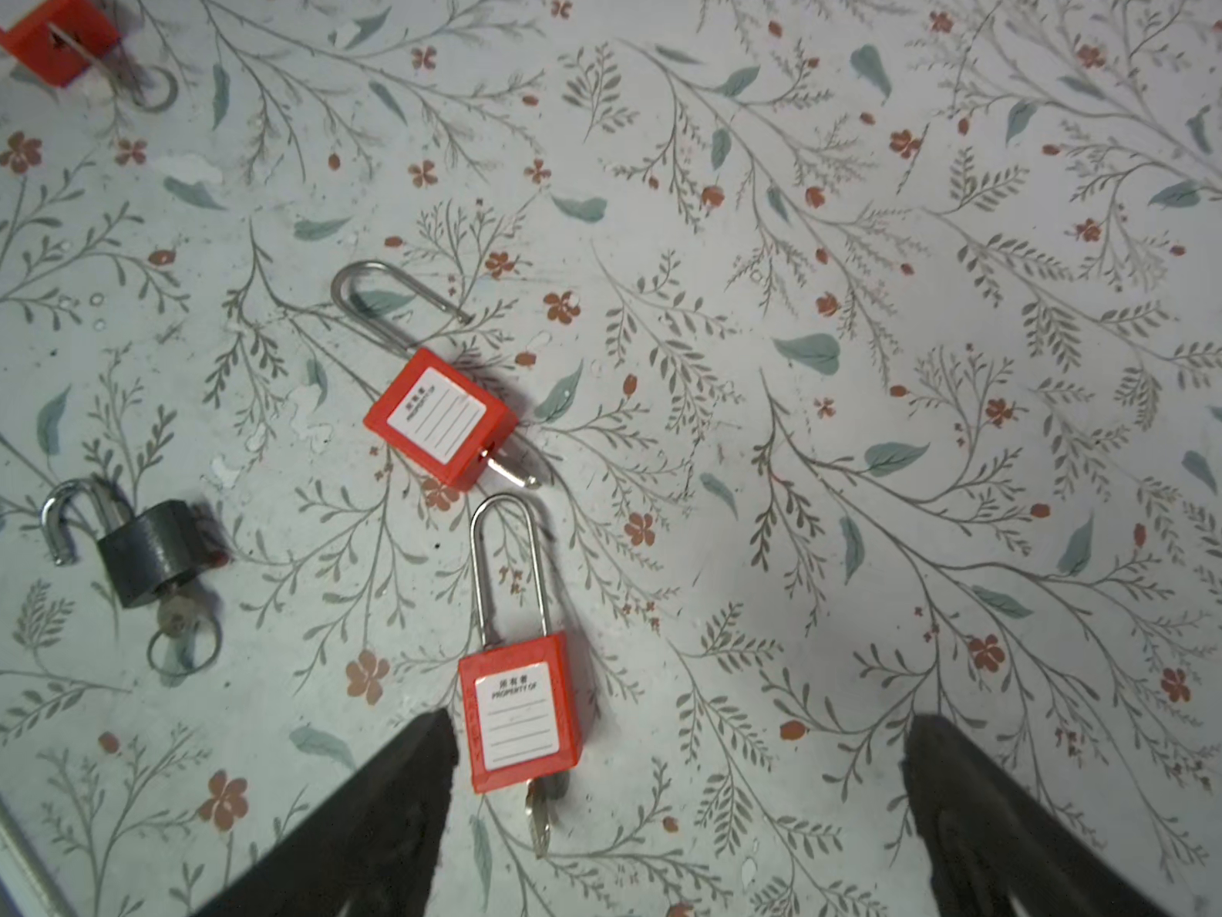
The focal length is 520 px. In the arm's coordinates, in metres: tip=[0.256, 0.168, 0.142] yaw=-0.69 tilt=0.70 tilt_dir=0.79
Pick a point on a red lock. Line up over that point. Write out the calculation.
Red lock: at (516, 679)
Spot straight below the gripper: (655, 648)
Error right in the picture ≈ -0.053 m
Error up in the picture ≈ -0.008 m
Picture right, in the arm's axes = (cos(yaw), sin(yaw)) = (cos(-0.69), sin(-0.69)) = (0.771, -0.637)
Picture up, in the arm's axes = (-sin(yaw), cos(yaw)) = (0.637, 0.771)
Move = error right × picture right + error up × picture up = -0.053 × (0.771, -0.637) + (-0.008) × (0.637, 0.771) = (-0.046, 0.028) m
Target = tip + move = (0.256, 0.168) + (-0.046, 0.028) = (0.210, 0.196) m
Length of the move = √((-0.046)² + 0.028²) = 0.054 m
Already lined up (within 0.02 m)? 0.054 ≥ 0.02, so no
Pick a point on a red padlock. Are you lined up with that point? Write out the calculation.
Red padlock: at (434, 416)
Spot straight below the gripper: (655, 648)
Error right in the picture ≈ -0.091 m
Error up in the picture ≈ 0.088 m
Picture right, in the arm's axes = (cos(yaw), sin(yaw)) = (cos(-0.69), sin(-0.69)) = (0.771, -0.637)
Picture up, in the arm's axes = (-sin(yaw), cos(yaw)) = (0.637, 0.771)
Move = error right × picture right + error up × picture up = -0.091 × (0.771, -0.637) + 0.088 × (0.637, 0.771) = (-0.014, 0.126) m
Target = tip + move = (0.256, 0.168) + (-0.014, 0.126) = (0.242, 0.294) m
Length of the move = √((-0.014)² + 0.126²) = 0.127 m
Lined up (within 0.02 m)? 0.127 ≥ 0.02, so no
